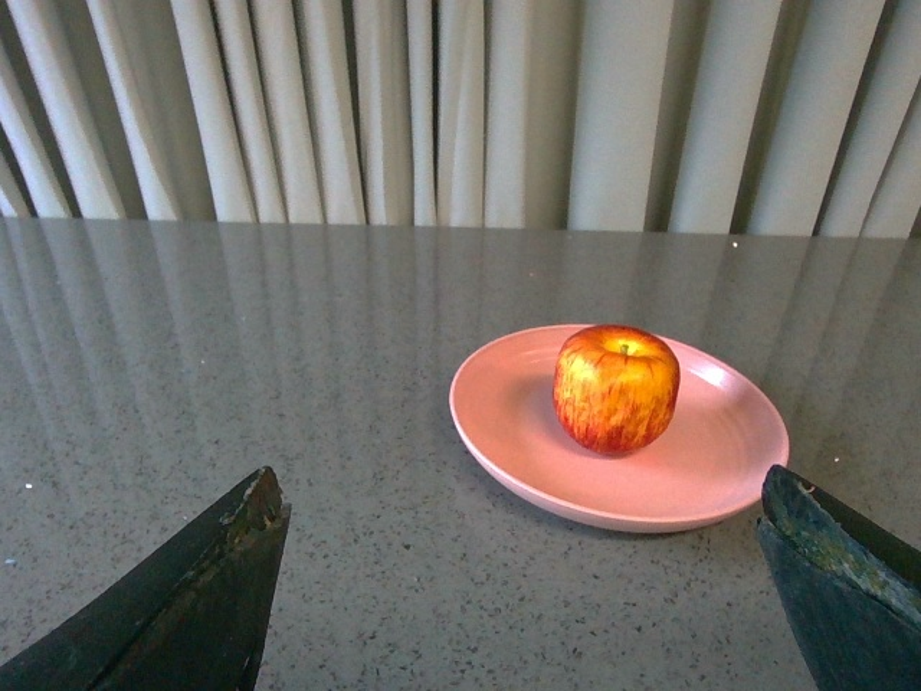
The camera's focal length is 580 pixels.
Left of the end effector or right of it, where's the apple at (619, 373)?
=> right
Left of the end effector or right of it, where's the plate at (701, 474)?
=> right
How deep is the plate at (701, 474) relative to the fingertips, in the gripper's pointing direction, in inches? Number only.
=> 6.6
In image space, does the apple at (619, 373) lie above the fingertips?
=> yes
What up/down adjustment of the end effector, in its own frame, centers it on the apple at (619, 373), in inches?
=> 3.5 down
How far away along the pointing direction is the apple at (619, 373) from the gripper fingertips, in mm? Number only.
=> 178
